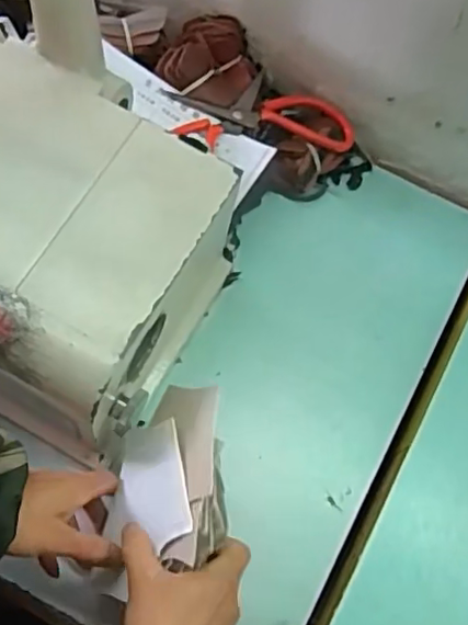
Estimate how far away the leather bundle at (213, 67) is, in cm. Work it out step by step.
Edges: (238, 20), (184, 95)
Actual size: about 8.9 cm
Size in the image = sqrt((238 - 184)^2 + (95 - 20)^2) = 92 px
Focal length: about 640 px
Depth = focal length * actual size / size in the image = 640 * 8.9 / 92 = 61.9 cm
